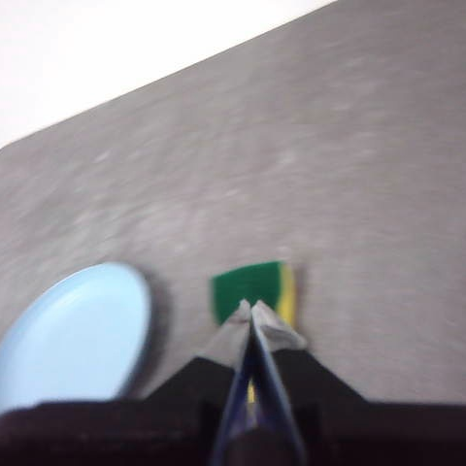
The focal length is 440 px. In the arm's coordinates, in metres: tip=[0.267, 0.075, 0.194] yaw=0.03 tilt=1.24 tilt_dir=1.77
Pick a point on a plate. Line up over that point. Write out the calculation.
Plate: pixel (70, 340)
Spot straight below the gripper: below the image
Error right in the image ≈ -0.292 m
Error up in the image ≈ 0.180 m
Image right, in the arm's axes = (cos(yaw), sin(yaw)) = (cos(0.03), sin(0.03)) = (1.000, 0.030)
Image up, in the arm's axes = (-sin(yaw), cos(yaw)) = (-0.030, 1.000)
Move = error right * image right + error up * image up = -0.292 * (1.000, 0.030) + 0.180 * (-0.030, 1.000) = (-0.297, 0.171) m
New position = tip + move = (0.267, 0.075) + (-0.297, 0.171) = (-0.030, 0.246) m
Distance to move = sqrt((-0.297)^2 + 0.171^2) = 0.343 m
Lined up already (within 0.02 m)? 0.343 >= 0.02, so no
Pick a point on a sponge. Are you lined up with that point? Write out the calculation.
Sponge: pixel (249, 289)
Spot straight below the gripper: below the image
Error right in the image ≈ -0.068 m
Error up in the image ≈ 0.143 m
Image right, in the arm's axes = (cos(yaw), sin(yaw)) = (cos(0.03), sin(0.03)) = (1.000, 0.030)
Image up, in the arm's axes = (-sin(yaw), cos(yaw)) = (-0.030, 1.000)
Move = error right * image right + error up * image up = -0.068 * (1.000, 0.030) + 0.143 * (-0.030, 1.000) = (-0.072, 0.141) m
New position = tip + move = (0.267, 0.075) + (-0.072, 0.141) = (0.195, 0.216) m
Distance to move = sqrt((-0.072)^2 + 0.141^2) = 0.158 m
Lined up (within 0.02 m)? 0.158 >= 0.02, so no
